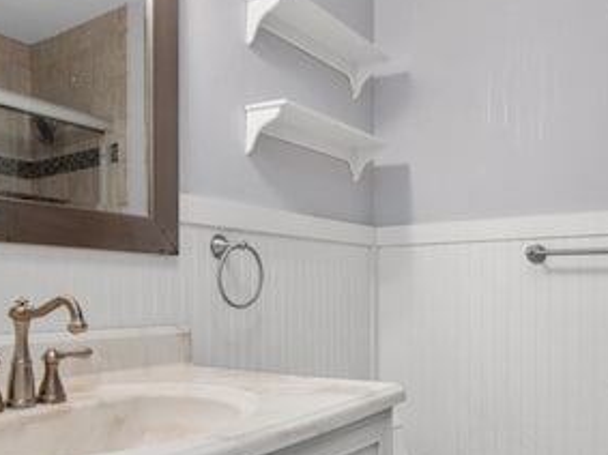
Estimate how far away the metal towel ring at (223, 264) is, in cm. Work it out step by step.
Edge pixels: (223, 233), (237, 310)
Actual span ~ 18.9 cm
Span in the image = sqrt((237 - 223)**2 + (310 - 233)**2) = 78 px
Focal length ~ 620 px
Distance from the camera = focal length * actual span / span in the image = 620 * 18.9 / 78 = 150.2 cm
